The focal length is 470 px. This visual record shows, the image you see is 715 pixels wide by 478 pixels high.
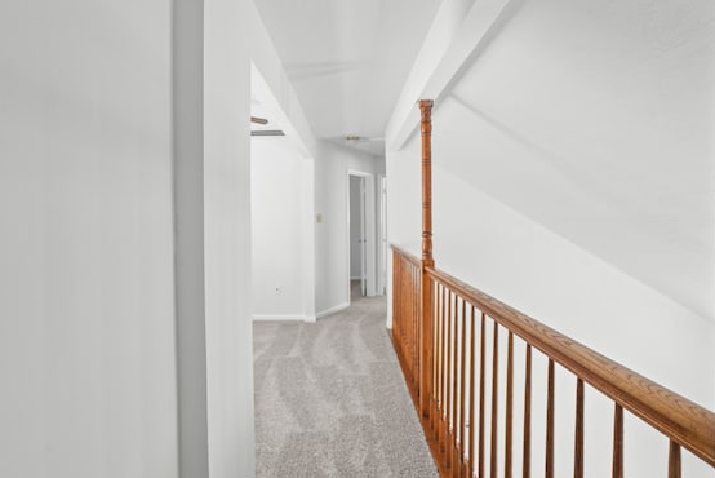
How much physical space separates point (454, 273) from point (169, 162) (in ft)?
13.4

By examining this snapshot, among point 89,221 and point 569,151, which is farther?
point 569,151

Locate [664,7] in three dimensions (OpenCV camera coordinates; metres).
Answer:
(1.03, -0.78, 1.58)

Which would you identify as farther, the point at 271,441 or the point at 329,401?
the point at 329,401

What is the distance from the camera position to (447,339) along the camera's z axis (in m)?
2.73

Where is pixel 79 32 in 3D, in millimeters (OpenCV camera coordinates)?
(-557, -412, 924)

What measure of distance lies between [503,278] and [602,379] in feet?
11.5

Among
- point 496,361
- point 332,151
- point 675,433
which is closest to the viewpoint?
point 675,433

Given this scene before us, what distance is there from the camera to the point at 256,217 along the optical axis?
6.23 m

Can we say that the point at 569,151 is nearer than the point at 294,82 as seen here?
Yes

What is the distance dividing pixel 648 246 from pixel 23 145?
311 cm

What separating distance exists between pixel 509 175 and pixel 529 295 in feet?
3.73

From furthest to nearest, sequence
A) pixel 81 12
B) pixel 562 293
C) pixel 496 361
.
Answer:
1. pixel 562 293
2. pixel 496 361
3. pixel 81 12

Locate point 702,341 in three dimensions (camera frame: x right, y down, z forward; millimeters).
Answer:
(2263, 673, 3099)

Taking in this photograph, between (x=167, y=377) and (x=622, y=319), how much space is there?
10.8 ft

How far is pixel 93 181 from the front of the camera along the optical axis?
0.98 metres

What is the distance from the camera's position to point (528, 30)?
2.15m

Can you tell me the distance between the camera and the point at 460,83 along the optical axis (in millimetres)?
3214

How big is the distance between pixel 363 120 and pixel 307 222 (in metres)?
1.54

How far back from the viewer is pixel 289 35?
2.83m

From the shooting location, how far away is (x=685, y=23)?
1.59 meters

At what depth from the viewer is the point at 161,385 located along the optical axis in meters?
1.36

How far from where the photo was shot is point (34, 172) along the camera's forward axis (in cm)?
79
